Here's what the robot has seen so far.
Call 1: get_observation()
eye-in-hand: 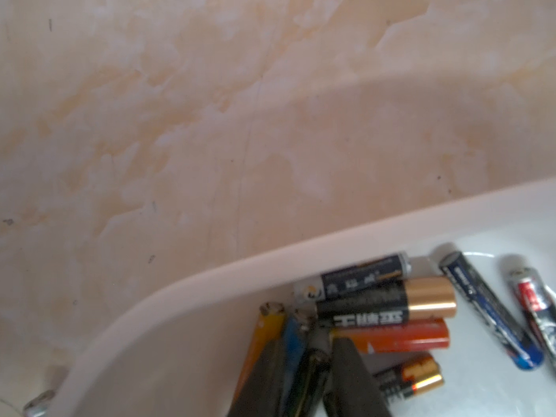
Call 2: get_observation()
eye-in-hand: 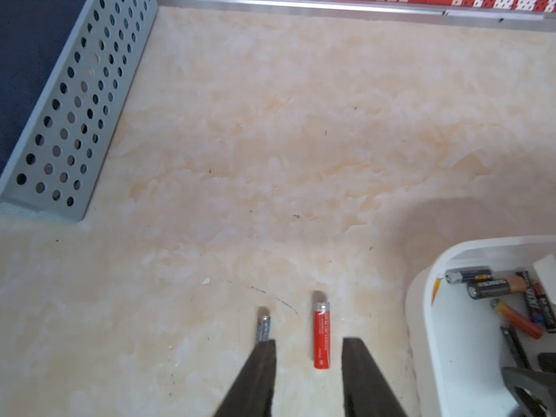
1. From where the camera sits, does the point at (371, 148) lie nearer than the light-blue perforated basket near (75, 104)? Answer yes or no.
no
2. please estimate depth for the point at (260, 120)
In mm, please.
around 297 mm
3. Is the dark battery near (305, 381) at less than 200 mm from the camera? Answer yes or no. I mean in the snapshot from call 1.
yes
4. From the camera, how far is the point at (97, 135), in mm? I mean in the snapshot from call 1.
around 136 mm
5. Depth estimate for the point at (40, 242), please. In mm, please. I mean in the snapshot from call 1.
around 138 mm
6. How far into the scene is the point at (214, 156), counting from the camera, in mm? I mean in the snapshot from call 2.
around 285 mm
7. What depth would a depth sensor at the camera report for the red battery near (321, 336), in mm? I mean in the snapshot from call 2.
around 220 mm
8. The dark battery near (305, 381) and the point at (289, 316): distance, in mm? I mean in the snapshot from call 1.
around 21 mm
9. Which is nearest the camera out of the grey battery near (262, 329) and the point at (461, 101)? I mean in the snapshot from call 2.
the grey battery near (262, 329)
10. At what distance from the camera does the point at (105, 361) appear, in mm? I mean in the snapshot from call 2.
around 234 mm
